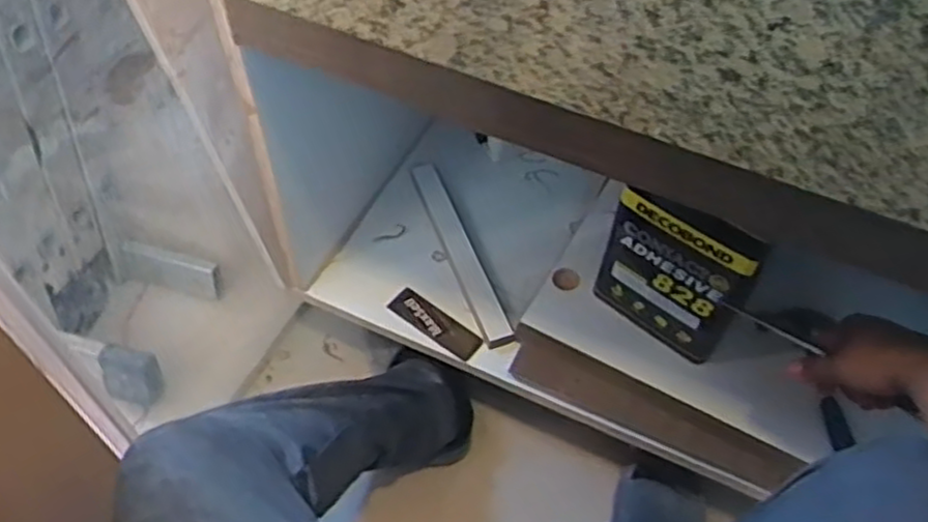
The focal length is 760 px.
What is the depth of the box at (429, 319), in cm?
99.4
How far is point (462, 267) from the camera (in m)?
1.038
